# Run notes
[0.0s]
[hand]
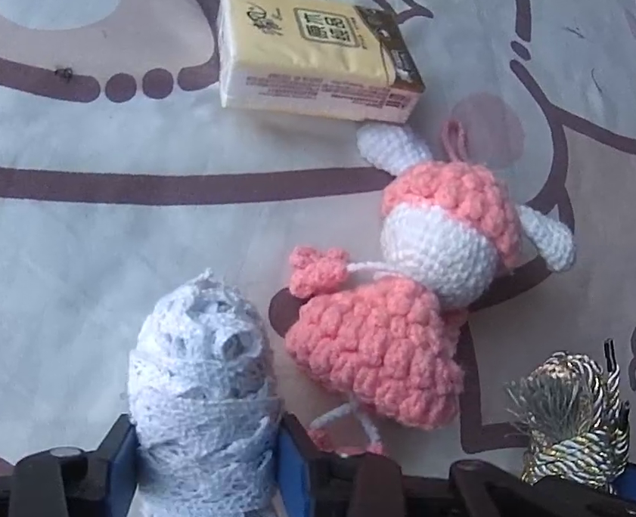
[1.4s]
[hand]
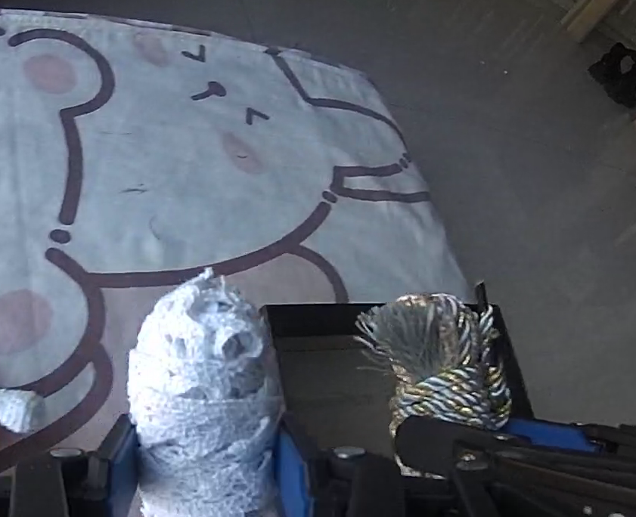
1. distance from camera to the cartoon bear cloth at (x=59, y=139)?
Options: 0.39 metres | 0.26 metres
0.39 metres
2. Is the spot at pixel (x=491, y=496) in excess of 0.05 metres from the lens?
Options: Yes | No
Yes
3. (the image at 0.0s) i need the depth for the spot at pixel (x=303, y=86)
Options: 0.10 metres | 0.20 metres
0.20 metres
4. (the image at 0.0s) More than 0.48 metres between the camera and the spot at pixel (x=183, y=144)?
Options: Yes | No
No
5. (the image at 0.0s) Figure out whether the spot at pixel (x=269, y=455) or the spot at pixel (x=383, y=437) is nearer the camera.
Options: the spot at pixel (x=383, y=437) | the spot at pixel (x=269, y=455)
the spot at pixel (x=269, y=455)
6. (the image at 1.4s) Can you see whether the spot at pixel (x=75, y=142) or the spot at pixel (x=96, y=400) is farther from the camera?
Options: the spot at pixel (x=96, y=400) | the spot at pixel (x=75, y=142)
the spot at pixel (x=75, y=142)
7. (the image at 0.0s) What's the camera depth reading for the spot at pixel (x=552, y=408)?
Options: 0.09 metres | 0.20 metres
0.20 metres
